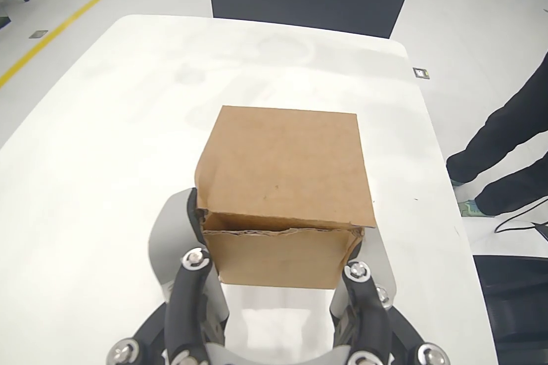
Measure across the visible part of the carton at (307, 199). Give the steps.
True span ≈ 7.9 cm
Opposite edges: (197, 193), (372, 203)
Span in pixels = √((372 - 197)² + (203 - 193)²) = 175 px
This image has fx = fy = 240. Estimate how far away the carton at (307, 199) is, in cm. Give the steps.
Distance from the camera = focal length × true span / span in pixels = 240 × 7.9 / 175 = 10.8 cm
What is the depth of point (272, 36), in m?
0.446
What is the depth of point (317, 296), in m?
0.224
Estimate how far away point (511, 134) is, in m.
0.805
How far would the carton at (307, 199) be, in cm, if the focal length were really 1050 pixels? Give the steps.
Distance from the camera = focal length × true span / span in pixels = 1050 × 7.9 / 175 = 47.4 cm
